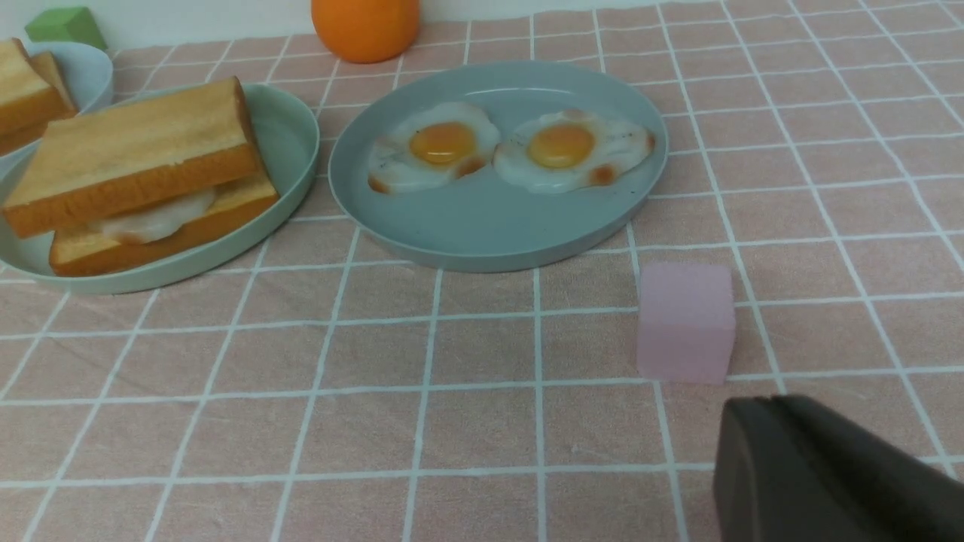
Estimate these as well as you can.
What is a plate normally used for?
A plate is normally used for holding and serving food.
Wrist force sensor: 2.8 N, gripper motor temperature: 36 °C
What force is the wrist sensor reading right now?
2.8 N
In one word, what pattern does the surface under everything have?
Grid
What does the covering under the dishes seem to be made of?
Fabric, like a tablecloth
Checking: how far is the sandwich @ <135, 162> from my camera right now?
~13.6 in.
